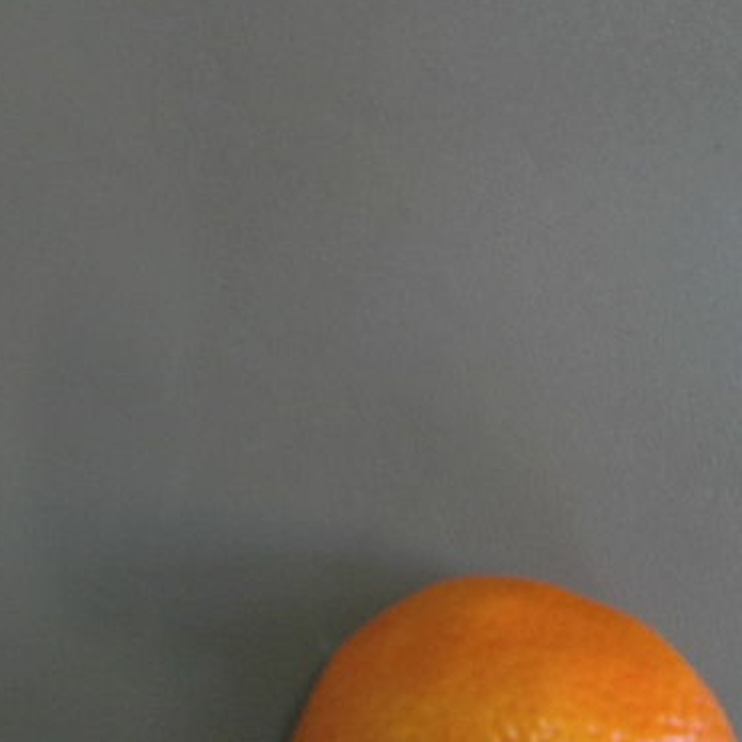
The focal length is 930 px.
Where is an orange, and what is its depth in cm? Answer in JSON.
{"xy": [508, 674], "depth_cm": 13.0}
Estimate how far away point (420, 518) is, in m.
0.172
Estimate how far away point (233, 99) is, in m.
0.175
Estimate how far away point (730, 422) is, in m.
0.172
